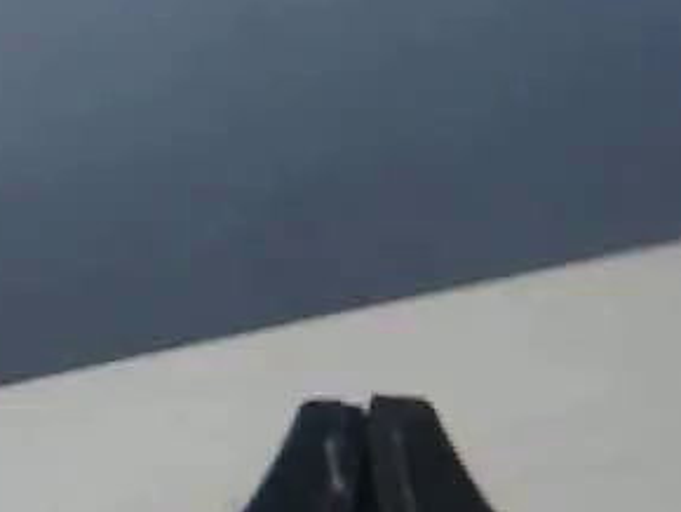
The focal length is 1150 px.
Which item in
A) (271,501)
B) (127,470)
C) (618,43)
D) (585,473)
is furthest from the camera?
(618,43)

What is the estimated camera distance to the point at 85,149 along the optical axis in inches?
32.38

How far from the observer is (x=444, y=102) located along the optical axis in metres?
0.816

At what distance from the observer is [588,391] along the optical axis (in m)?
0.568

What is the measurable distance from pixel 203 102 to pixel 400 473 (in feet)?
2.400

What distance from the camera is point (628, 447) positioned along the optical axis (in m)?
0.521

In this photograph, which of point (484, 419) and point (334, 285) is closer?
point (484, 419)

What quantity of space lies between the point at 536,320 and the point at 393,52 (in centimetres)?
25.1

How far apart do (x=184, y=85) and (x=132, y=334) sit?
196 millimetres

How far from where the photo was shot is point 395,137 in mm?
825

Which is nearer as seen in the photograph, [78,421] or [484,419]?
[484,419]

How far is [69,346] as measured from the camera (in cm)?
87.9

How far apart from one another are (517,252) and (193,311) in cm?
24.5

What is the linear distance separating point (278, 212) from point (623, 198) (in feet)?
0.830

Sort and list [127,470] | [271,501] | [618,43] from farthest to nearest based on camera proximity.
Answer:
[618,43], [127,470], [271,501]

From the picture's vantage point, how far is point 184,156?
82.6 cm

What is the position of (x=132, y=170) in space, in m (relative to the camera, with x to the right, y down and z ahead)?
(-0.148, -0.062, 0.829)

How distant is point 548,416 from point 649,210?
337mm

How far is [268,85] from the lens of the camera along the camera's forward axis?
31.87 inches

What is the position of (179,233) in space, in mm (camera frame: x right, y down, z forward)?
(-117, -17, 848)

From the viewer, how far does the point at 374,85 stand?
811 millimetres

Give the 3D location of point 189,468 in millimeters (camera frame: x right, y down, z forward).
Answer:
(-74, 103, 579)
